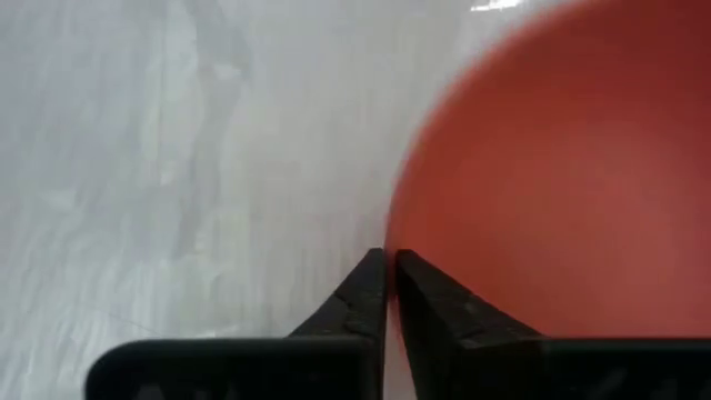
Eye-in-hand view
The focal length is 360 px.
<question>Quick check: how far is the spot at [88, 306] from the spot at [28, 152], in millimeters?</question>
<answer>78 millimeters</answer>
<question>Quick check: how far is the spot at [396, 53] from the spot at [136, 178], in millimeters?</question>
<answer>160 millimeters</answer>
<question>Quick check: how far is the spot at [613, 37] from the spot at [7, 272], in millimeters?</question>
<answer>246 millimeters</answer>
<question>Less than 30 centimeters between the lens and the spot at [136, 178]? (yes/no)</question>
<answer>yes</answer>
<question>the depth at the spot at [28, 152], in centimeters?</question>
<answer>16.0 centimeters</answer>
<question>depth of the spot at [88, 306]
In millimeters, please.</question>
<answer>142 millimeters</answer>
